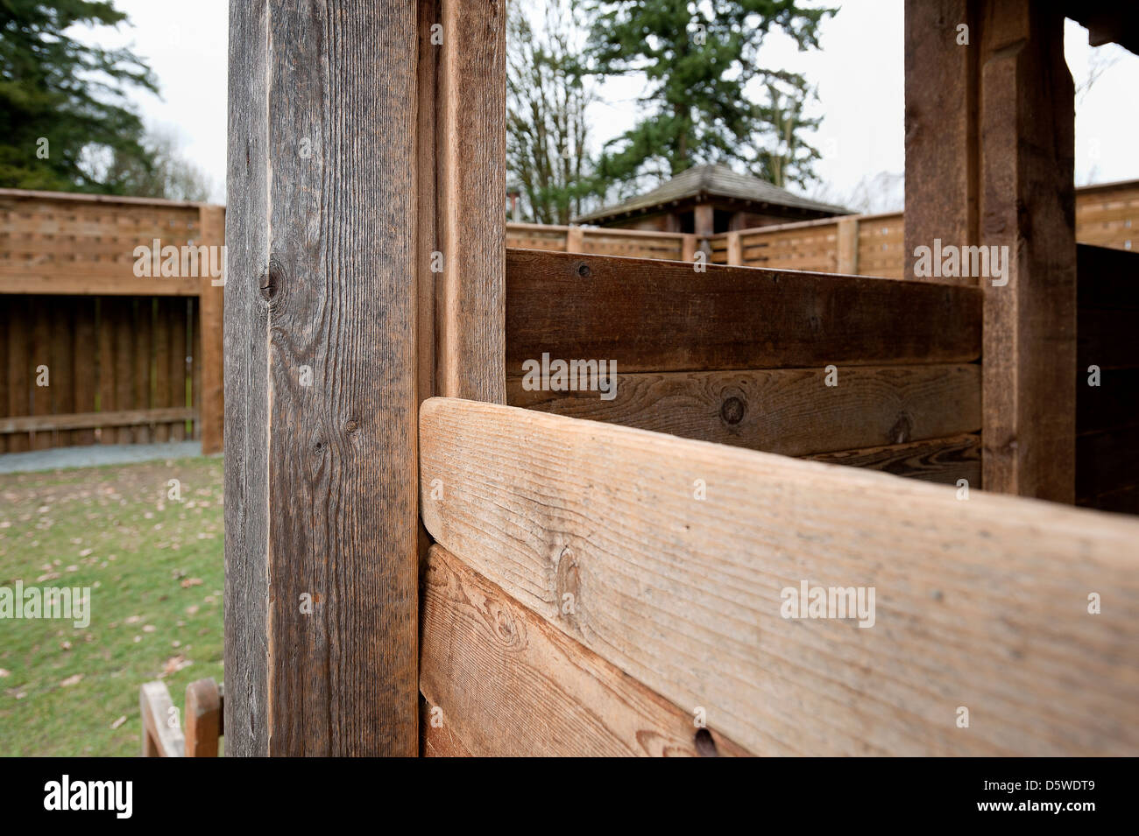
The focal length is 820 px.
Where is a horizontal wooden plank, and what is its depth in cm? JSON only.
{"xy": [781, 405], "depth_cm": 208.9}
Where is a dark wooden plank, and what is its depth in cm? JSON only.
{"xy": [728, 315], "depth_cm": 199.8}
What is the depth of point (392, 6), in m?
1.662
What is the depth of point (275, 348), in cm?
159.3
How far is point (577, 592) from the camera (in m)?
1.358
